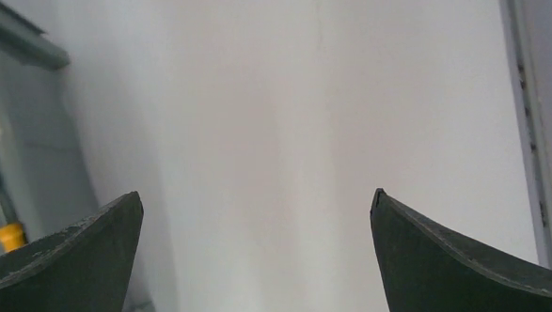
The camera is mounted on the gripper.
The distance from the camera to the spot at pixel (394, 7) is 49.8 centimetres.
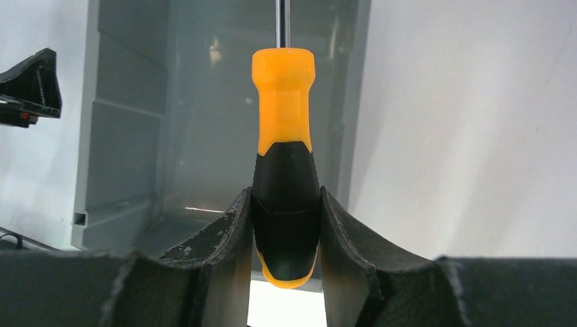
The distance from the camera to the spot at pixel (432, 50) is 44.2 centimetres.
